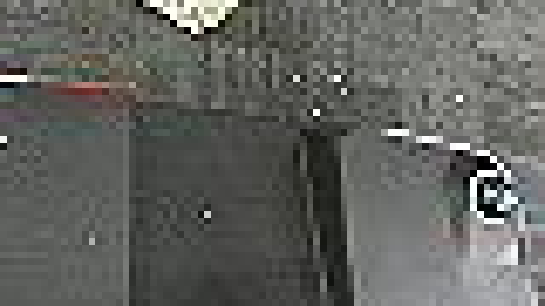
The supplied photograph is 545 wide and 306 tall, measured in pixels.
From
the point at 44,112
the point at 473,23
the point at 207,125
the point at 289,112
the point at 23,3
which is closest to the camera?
the point at 44,112

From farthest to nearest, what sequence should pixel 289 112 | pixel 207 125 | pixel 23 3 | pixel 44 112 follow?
pixel 289 112
pixel 23 3
pixel 207 125
pixel 44 112

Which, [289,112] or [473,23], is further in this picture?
[473,23]

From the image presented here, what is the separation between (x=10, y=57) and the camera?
67.3 cm

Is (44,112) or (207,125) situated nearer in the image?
(44,112)

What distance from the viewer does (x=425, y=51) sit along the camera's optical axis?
1.02 metres

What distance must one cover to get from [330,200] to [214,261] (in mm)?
120

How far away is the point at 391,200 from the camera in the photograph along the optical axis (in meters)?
0.56

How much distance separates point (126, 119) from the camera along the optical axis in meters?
0.45

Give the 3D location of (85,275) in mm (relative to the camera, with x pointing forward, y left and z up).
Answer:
(409, 128, -84)

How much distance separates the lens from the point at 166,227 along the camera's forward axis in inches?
18.96

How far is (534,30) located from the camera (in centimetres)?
117.5

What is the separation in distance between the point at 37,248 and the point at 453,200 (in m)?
0.39

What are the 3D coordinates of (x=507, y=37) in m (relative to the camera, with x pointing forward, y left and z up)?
(1.131, -0.423, 0.210)

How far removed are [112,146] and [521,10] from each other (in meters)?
0.96

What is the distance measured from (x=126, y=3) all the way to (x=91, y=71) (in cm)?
10.2

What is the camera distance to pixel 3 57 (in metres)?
0.67

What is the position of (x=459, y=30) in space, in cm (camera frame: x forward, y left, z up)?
(107.0, -32.0, 21.1)

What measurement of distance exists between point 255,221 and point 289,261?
4.7 cm

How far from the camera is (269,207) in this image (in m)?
0.54

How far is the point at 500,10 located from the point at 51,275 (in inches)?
38.83

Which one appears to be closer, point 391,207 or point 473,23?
point 391,207

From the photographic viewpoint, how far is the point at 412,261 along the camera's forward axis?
0.56m
